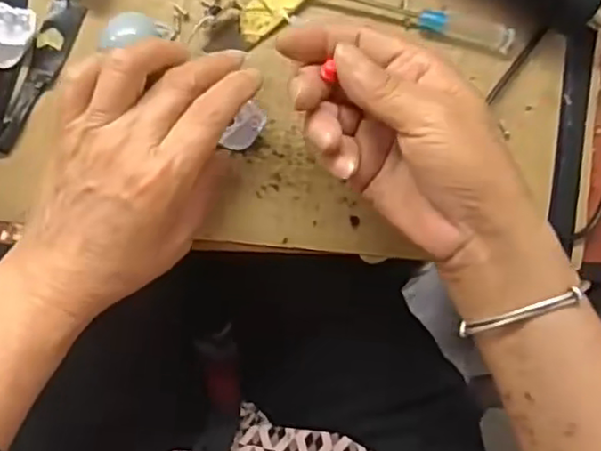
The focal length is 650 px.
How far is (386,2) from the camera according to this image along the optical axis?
1.249 ft

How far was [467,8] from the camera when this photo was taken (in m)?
0.384

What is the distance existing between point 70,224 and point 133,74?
0.075 m

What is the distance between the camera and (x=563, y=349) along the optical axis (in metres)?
0.313

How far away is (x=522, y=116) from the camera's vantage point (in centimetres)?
38.8

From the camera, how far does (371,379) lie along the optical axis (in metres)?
0.497

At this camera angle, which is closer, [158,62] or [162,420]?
[158,62]

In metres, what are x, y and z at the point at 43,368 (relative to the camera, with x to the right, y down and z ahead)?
(-0.123, 0.068, 0.301)

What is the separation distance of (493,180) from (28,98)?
0.243 metres

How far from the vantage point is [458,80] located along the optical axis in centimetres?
31.0

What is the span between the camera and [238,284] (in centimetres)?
51.0

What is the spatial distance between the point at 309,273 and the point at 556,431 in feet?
0.770

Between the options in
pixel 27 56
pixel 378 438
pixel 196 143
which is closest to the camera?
pixel 196 143

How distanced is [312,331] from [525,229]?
0.242 metres

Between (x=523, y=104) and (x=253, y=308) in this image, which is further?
(x=253, y=308)

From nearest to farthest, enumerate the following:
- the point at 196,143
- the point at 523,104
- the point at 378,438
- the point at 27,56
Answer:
the point at 196,143 → the point at 27,56 → the point at 523,104 → the point at 378,438

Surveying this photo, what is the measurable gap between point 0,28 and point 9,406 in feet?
0.649

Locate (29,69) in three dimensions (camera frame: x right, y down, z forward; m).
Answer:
(-0.146, -0.084, 0.351)

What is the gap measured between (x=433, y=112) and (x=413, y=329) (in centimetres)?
24.1

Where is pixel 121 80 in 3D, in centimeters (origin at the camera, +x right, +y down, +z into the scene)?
(-8.2, -6.6, 29.9)

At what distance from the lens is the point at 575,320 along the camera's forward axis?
12.26 inches

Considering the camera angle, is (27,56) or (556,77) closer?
(27,56)

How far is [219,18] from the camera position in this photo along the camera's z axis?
0.364m
